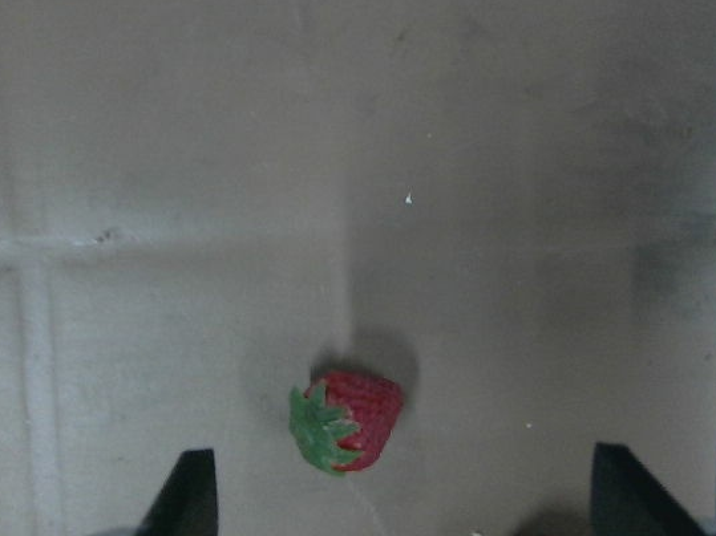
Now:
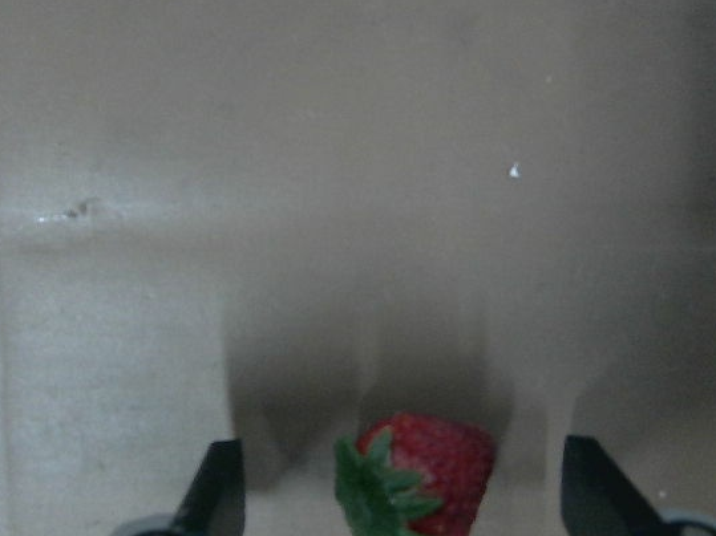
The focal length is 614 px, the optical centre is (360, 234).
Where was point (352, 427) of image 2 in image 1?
[303, 384]
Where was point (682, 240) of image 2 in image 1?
[529, 243]
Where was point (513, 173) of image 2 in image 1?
[408, 200]
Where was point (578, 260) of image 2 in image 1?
[457, 259]
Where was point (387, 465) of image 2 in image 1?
[322, 404]
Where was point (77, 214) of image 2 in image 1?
[104, 239]
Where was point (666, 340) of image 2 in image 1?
[522, 314]
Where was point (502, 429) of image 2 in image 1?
[410, 381]
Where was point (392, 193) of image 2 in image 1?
[324, 216]
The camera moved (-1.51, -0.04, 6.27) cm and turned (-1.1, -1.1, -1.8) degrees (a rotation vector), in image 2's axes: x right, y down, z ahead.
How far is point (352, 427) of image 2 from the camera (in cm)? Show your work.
In image 1: (303, 384)
Lens distortion: small
With the camera's turn undone = (303, 384) rotated by (1.1, 1.1, 1.8) degrees = (311, 370)
Parallax in y = 370 - 427 = -57 px
Pixels from centre = 370 - 234 = 136 px
Depth = (focal length * move down - pixels from centre * move ahead) / parallax = (614 * (-0.04) - 136 * 6.27) / (-57) = (-24.56 - 852.72) / (-57) = -877.28 / (-57) = 15.4 cm
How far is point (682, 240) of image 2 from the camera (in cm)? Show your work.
In image 1: (529, 243)
Lens distortion: small
With the camera's turn undone = (529, 243) rotated by (1.1, 1.1, 1.8) degrees = (542, 237)
Parallax in x = 542 - 682 = -140 px
Pixels from centre = 542 - 360 = 182 px
Depth = (focal length * move right - pixels from centre * move ahead) / parallax = (614 * (-1.51) - 182 * 6.27) / (-140) = (-927.14 - 1141.14) / (-140) = -2068.28 / (-140) = 14.8 cm
